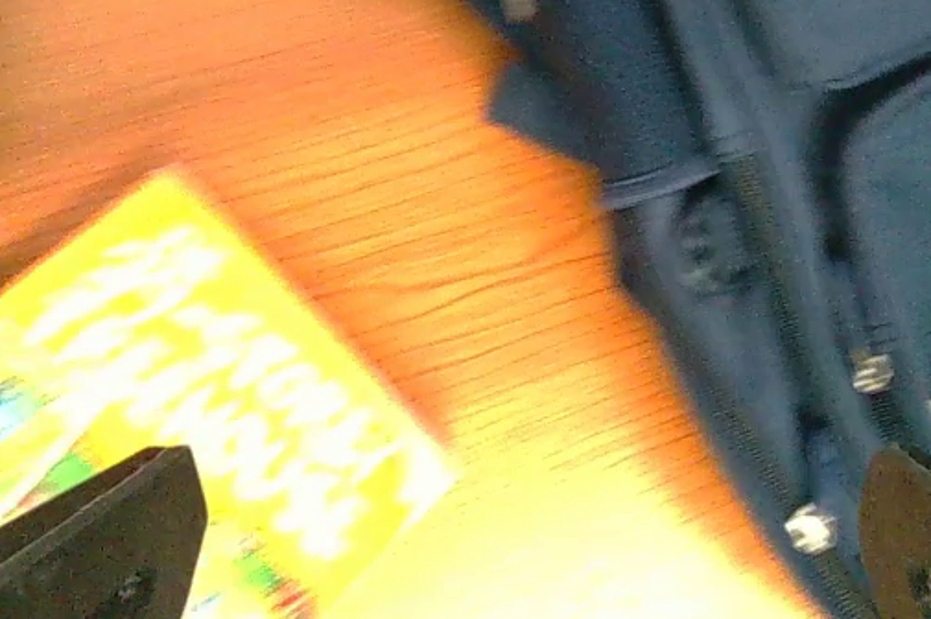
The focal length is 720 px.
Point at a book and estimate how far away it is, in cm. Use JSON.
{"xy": [153, 334], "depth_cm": 20.7}
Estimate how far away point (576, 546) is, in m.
0.252
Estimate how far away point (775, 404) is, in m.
0.228
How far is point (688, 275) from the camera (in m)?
0.219
